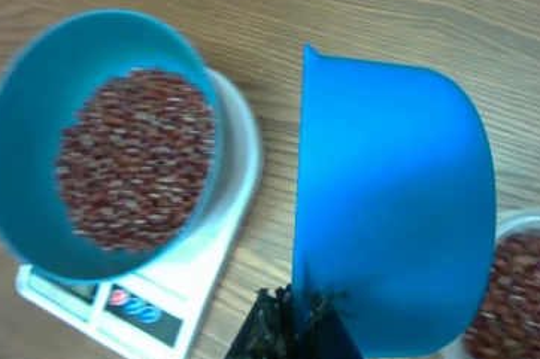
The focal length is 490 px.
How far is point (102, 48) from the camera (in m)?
0.336
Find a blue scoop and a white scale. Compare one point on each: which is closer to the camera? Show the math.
Blue scoop: pixel (394, 239), depth ~ 10.0 cm
White scale: pixel (136, 312), depth ~ 35.8 cm
Depths: 10.0 < 35.8
Answer: blue scoop
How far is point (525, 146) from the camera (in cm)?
33.6
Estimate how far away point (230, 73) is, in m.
0.393
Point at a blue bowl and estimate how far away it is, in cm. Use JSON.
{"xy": [106, 42], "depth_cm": 33.0}
